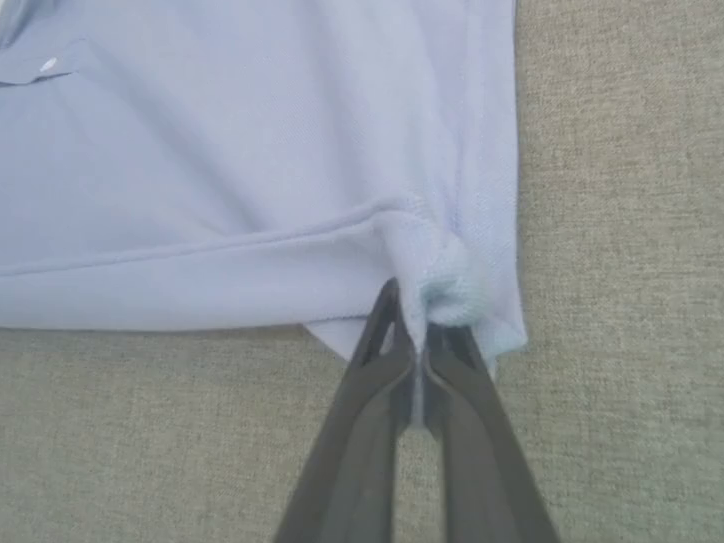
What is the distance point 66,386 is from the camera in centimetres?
22.1

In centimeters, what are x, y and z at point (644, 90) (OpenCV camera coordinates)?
(8.8, -5.6, 14.3)

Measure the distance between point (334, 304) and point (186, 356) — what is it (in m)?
0.077

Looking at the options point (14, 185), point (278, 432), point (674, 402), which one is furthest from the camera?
point (14, 185)

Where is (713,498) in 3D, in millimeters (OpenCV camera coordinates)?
(83, 54, 111)

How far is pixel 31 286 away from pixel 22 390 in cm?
6.3

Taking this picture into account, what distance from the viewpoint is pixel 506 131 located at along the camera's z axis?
0.501 ft

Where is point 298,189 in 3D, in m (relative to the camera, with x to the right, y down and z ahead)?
(-0.022, -0.029, 0.177)

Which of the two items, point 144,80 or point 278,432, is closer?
point 278,432

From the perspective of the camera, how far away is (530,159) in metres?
0.152

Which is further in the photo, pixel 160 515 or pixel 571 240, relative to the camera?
pixel 160 515

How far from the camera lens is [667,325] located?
0.124 m

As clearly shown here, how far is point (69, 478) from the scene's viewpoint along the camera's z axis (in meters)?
0.205

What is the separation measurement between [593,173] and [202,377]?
155 mm

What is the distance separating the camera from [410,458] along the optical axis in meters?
0.136

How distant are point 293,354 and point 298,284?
3.0 cm

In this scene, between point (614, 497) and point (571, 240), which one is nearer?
point (614, 497)

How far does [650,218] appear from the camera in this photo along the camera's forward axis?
0.132 m

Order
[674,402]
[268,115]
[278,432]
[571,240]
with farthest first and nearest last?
1. [268,115]
2. [278,432]
3. [571,240]
4. [674,402]

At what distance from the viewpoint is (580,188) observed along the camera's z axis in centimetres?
14.3

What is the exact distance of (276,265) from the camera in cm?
16.1

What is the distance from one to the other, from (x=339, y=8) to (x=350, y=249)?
100mm

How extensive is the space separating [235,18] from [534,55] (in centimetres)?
13.5
